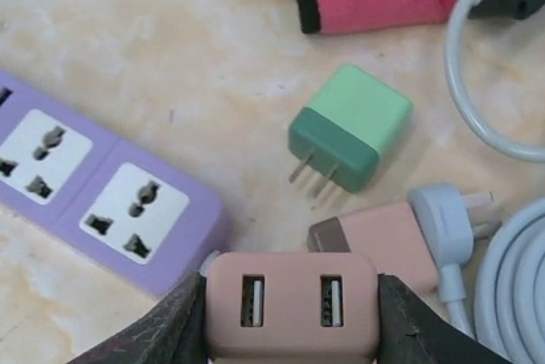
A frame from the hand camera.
Left or right: which direction should I push the socket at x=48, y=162 to widen its gap from the photo's centre line? Format: JSON
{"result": "left"}

Would it be wrong to deny that the plug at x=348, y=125 is to the left of the socket, from the camera's perspective? Format: JSON
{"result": "no"}

